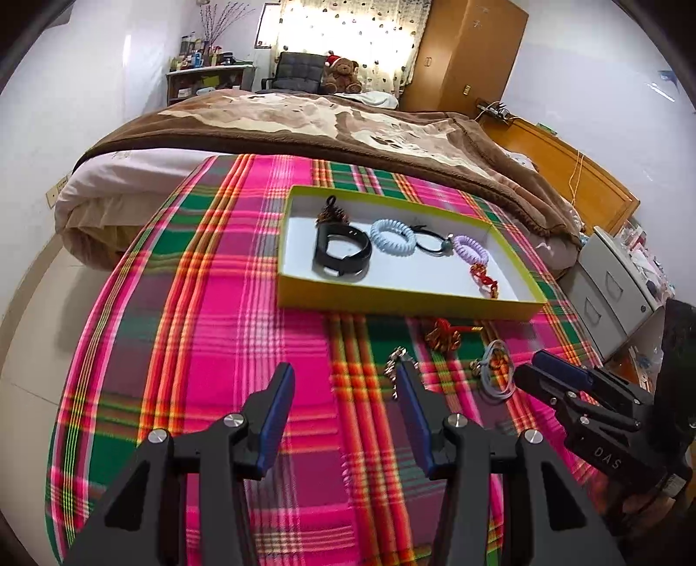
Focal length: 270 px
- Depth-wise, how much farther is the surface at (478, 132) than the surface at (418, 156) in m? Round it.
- approx. 0.50 m
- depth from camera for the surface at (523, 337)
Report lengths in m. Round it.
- approx. 0.24 m
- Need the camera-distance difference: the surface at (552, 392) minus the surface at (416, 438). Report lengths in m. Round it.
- approx. 0.04 m
